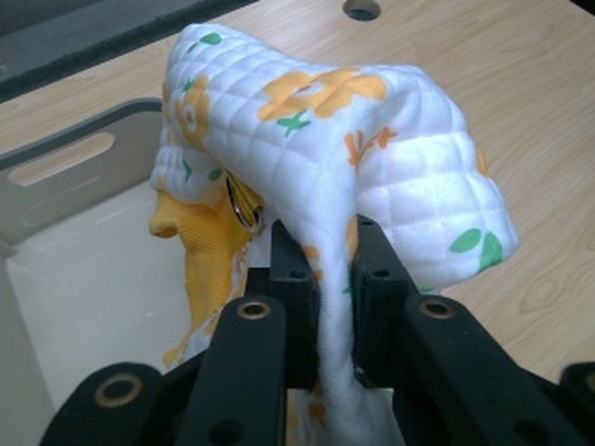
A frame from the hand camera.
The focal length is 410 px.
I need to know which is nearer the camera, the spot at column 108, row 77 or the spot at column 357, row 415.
The spot at column 357, row 415.
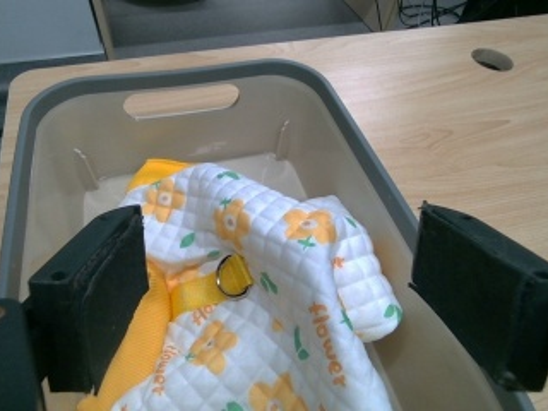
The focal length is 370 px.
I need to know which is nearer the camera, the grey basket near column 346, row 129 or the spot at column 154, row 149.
The grey basket near column 346, row 129.
